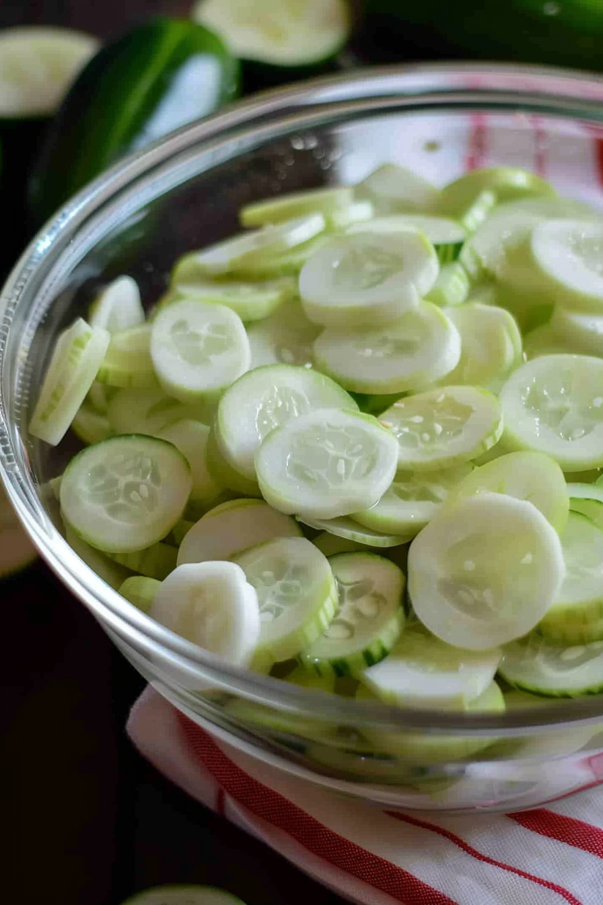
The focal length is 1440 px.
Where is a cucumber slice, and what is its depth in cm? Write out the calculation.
Location: (484, 570)
Edges: (423, 623), (544, 520)
Size in pixels = sqrt((544 - 423)^2 + (623 - 520)^2) = 159 px
Actual size: about 4.4 cm
Distance = focal length * actual size / size in pixels = 1440 * 4.4 / 159 = 39.8 cm
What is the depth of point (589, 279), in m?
0.48
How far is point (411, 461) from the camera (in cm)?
43.3
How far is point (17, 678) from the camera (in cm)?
50.0
